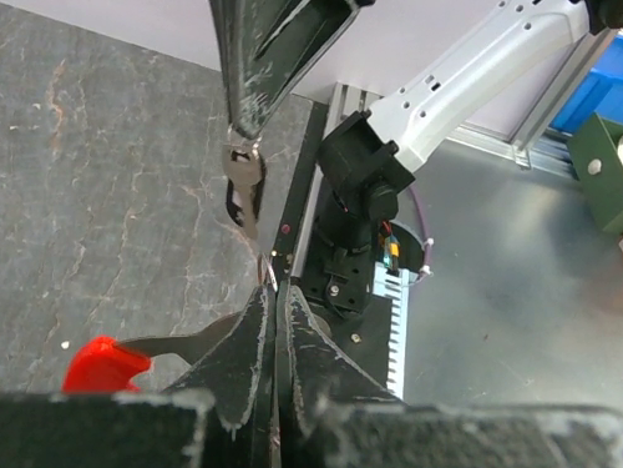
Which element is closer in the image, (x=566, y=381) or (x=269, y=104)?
(x=269, y=104)

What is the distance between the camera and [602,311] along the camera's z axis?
0.657 metres

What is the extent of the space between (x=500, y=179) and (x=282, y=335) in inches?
28.87

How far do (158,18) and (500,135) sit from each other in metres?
0.542

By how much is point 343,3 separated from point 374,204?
0.267m

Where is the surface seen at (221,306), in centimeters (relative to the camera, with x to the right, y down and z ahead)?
(-8.8, 7.0, 52.2)

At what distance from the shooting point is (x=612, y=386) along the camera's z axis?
23.12 inches

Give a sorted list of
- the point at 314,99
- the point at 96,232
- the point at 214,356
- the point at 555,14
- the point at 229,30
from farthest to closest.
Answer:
1. the point at 314,99
2. the point at 96,232
3. the point at 555,14
4. the point at 229,30
5. the point at 214,356

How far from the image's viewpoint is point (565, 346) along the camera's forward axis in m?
0.606

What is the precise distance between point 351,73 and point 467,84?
37.1 centimetres

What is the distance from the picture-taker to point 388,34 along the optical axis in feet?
2.488

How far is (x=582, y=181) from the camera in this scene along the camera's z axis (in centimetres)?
80.1

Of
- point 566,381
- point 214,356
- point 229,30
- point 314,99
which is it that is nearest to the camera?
point 214,356

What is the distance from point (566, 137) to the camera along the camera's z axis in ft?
2.904

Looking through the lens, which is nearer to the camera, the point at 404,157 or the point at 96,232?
the point at 404,157

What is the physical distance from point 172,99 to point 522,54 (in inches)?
17.24

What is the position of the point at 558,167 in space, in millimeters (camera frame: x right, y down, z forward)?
(374, -101, 833)

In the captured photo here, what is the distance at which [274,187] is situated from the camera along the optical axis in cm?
64.7

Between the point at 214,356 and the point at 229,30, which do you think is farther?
the point at 229,30

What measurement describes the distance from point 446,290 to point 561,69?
0.370 meters

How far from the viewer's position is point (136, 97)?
0.684 m

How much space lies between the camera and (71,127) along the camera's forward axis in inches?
24.39

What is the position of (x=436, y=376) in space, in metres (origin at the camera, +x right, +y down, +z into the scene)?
(0.123, 0.140, 0.537)
